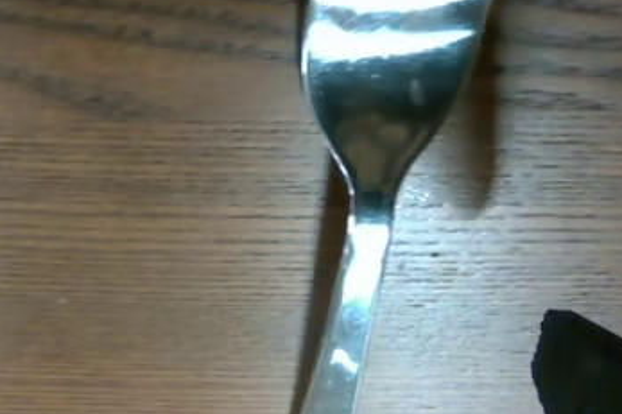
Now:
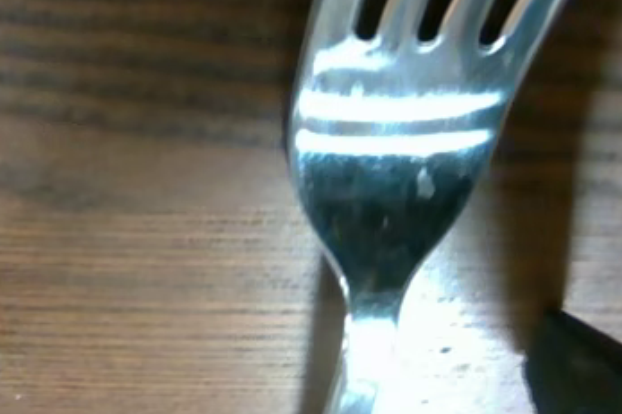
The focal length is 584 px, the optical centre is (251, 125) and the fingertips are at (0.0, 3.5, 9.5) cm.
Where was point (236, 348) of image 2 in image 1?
[254, 252]
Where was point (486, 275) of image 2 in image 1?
[469, 181]
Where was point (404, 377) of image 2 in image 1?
[399, 279]
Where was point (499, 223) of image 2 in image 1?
[478, 133]
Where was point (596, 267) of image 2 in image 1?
[563, 174]
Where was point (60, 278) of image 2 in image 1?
[103, 185]
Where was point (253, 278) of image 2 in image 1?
[271, 185]
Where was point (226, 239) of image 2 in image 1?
[248, 147]
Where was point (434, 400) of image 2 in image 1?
[426, 304]
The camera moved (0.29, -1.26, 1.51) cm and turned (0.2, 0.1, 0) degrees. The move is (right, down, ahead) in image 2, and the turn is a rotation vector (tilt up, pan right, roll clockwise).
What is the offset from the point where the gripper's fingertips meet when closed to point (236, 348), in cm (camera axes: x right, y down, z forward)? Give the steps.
Same point in image 1: (254, 252)
Lens distortion: small
Corrected for the turn = (254, 252) rotated by (-0.2, -0.1, 0) degrees = (253, 254)
Parallax in y = 254 - 348 = -94 px
Pixels from centre = 254 - 125 = 129 px
Depth = (focal length * move down - pixels from centre * move ahead) / parallax = (584 * (-1.26) - 129 * 1.51) / (-94) = (-735.84 - 194.79) / (-94) = -930.63 / (-94) = 9.9 cm
Right of the camera = (x - centre x) * depth / focal length = (236 - 251) * 9.9 / 584 = -0.3 cm
Down from the camera = (y - centre y) * depth / focal length = (348 - 125) * 9.9 / 584 = 3.8 cm
Offset = (right, down, depth) - fingertips = (-0.3, 3.8, 9.9) - (0.0, 3.5, 9.5) = (-0.3, 0.3, 0.4) cm
Would the fingertips close on that exact spot? yes
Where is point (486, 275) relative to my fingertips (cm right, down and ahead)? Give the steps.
Same point in image 1: (469, 181)
Lens distortion: small
Corrected for the turn = (469, 181) rotated by (-0.2, -0.1, 0) degrees = (468, 183)
Parallax in y = 183 - 275 = -92 px
Pixels from centre = 183 - 125 = 58 px
Depth = (focal length * move down - pixels from centre * move ahead) / parallax = (584 * (-1.26) - 58 * 1.51) / (-92) = (-735.84 - 87.58) / (-92) = -823.42 / (-92) = 9.0 cm
Right of the camera = (x - centre x) * depth / focal length = (486 - 251) * 9.0 / 584 = 3.6 cm
Down from the camera = (y - centre y) * depth / focal length = (275 - 125) * 9.0 / 584 = 2.3 cm
Offset = (right, down, depth) - fingertips = (3.6, 2.3, 9.0) - (0.0, 3.5, 9.5) = (3.6, -1.2, -0.5) cm
Would the fingertips close on that exact spot? maybe
